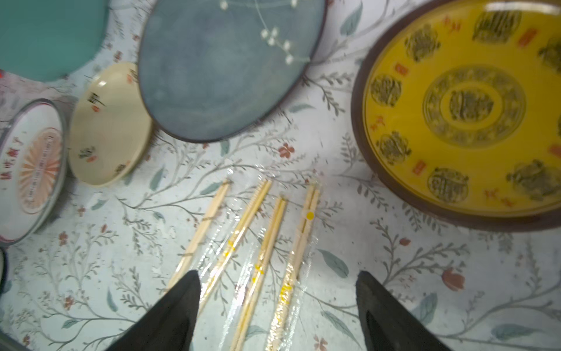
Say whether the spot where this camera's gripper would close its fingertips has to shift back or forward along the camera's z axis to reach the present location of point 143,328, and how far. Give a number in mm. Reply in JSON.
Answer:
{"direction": "back", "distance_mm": 32}

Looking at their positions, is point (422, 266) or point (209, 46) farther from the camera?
point (209, 46)

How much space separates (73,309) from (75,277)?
33mm

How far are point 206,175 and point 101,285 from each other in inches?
7.09

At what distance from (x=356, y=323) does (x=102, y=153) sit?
338 mm

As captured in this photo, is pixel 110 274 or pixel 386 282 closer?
pixel 386 282

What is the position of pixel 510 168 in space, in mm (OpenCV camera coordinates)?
(146, -2, 123)

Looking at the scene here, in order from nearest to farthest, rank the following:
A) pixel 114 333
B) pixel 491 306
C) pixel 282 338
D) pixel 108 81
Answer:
1. pixel 491 306
2. pixel 282 338
3. pixel 114 333
4. pixel 108 81

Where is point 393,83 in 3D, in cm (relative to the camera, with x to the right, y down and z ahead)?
(9.0, -6.4, 15.3)

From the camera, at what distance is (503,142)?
0.13 m

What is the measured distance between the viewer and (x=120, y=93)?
267mm

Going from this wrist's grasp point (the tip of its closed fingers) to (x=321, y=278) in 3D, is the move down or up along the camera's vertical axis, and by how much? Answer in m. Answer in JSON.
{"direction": "down", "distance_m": 0.027}

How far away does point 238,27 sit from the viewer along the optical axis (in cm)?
21.0

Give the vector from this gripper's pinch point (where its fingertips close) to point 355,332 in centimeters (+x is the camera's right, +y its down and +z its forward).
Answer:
(5.5, 5.7, 4.5)

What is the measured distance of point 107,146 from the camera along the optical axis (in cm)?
26.0

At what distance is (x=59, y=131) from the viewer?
30.0cm

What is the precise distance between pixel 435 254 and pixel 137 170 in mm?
302

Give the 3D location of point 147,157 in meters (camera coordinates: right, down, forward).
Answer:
(-0.158, -0.016, 0.237)

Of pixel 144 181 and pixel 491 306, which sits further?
pixel 144 181

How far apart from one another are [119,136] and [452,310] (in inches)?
14.47

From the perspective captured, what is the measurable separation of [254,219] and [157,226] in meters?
0.12

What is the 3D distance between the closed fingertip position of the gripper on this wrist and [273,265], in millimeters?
76

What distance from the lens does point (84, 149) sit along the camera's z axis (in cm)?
26.6

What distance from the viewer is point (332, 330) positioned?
0.476 feet

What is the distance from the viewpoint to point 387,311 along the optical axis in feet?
0.23

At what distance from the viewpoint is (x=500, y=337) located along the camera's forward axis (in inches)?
4.56

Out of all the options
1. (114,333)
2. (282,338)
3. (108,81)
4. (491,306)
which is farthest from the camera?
(108,81)
